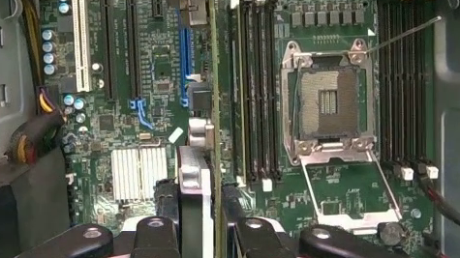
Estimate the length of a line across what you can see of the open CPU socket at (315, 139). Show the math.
Physical span ≈ 7.7 cm
Edges: (284, 146), (374, 129)
Apparent span = √((374 − 284)² + (146 − 129)²) = 92 px
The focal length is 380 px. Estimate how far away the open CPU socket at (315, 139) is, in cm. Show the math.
Depth = focal length × physical span / apparent span = 380 × 7.7 / 92 = 31.8 cm
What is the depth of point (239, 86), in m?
0.306
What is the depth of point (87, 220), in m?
0.311
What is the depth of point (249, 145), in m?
0.310
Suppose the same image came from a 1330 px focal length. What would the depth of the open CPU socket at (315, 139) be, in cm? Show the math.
Depth = focal length × physical span / apparent span = 1330 × 7.7 / 92 = 111.3 cm
